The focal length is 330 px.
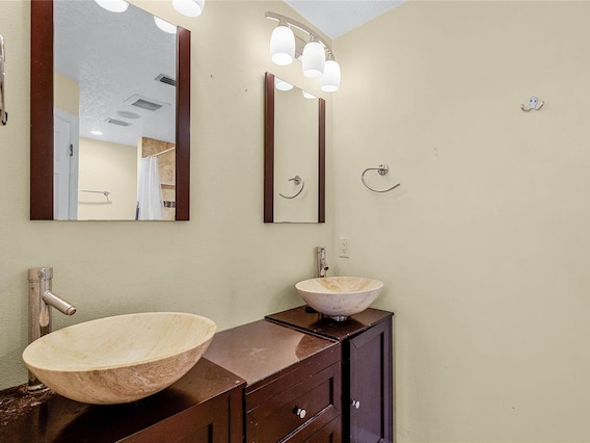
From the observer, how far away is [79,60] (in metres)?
1.07

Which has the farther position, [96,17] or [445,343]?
[445,343]

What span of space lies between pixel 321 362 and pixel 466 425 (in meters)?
0.87

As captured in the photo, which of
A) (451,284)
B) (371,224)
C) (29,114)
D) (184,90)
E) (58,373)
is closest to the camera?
(58,373)

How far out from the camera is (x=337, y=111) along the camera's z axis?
2.02m

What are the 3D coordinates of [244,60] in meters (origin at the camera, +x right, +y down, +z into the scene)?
(-0.23, -0.74, 1.54)

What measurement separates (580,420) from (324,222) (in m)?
1.37

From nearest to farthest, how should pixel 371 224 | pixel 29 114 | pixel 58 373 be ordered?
pixel 58 373 < pixel 29 114 < pixel 371 224

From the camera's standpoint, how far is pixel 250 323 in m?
1.53

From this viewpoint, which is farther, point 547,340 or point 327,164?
point 327,164

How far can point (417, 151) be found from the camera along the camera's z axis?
1.69 metres

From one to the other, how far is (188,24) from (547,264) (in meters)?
1.73

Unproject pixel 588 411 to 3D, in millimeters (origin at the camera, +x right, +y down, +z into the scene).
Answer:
(1112, 718, 1247)

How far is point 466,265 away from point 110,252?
58.0 inches

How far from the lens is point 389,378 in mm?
1644

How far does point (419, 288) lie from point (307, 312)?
573 mm

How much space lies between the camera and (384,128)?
180 centimetres

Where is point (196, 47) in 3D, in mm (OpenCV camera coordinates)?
(-396, -704, 1358)

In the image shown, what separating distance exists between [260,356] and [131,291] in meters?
0.51

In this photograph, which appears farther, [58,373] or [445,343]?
[445,343]

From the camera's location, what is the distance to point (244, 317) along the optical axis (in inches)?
59.7

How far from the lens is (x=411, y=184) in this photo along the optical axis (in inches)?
67.1

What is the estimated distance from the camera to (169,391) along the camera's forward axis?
891mm
